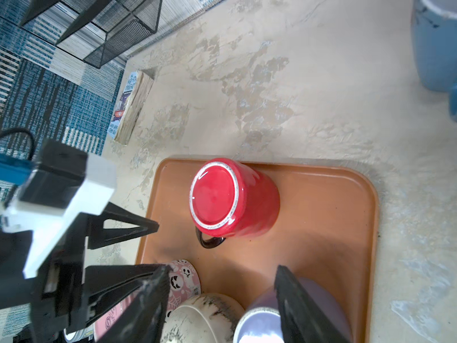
**Question:** If a visual-servo error is the red mug located at [234, 194]'s pixel position minus the blue flowered mug located at [440, 48]'s, does the x part of that error point right or left?
A) right
B) left
**Answer:** B

**Question:** Suppose the blue flowered mug located at [440, 48] is to be moved into the red mug located at [234, 194]'s column of the photo. Is the needed shift toward the left?
A) yes
B) no
**Answer:** A

